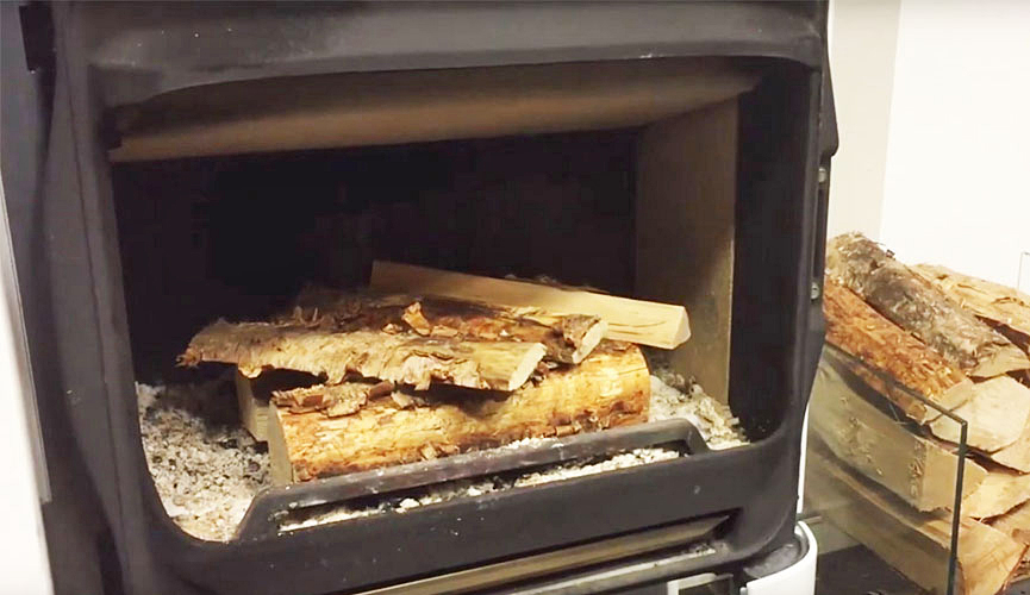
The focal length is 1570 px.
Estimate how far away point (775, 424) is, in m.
1.06
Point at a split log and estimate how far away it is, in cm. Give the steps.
Position in the image: (462, 420)
Edge pixels: (269, 452), (648, 384)
Apparent size = √((648 − 269)² + (452 − 384)²) = 385 px
True size ≈ 25.1 cm
Depth = focal length × true size ÷ apparent size = 1570 × 25.1 ÷ 385 = 102.4 cm
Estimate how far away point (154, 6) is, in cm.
85.4
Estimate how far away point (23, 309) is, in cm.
89.3
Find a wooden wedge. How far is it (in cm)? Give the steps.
Position in the image: (543, 301)
Edge pixels: (372, 270), (688, 327)
Apparent size = √((688 − 372)² + (327 − 270)²) = 321 px
True size ≈ 22.9 cm
Depth = focal length × true size ÷ apparent size = 1570 × 22.9 ÷ 321 = 112.0 cm
